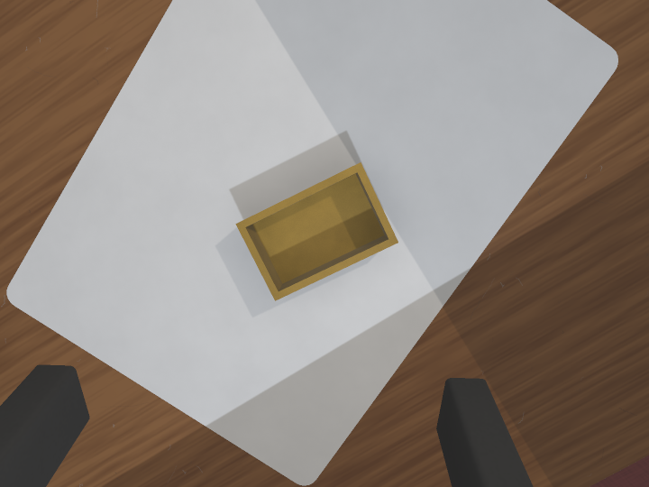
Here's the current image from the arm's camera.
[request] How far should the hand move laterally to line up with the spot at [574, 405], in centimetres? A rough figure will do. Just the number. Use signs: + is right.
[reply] 26
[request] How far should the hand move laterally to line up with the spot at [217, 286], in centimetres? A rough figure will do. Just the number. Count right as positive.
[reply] -9
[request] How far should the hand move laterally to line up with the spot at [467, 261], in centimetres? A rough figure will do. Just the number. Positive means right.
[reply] 14
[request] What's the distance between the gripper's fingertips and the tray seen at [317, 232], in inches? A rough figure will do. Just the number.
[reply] 11
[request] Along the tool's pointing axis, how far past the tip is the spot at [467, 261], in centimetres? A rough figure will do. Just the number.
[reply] 27
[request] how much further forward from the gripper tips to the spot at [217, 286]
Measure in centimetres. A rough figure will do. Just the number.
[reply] 27
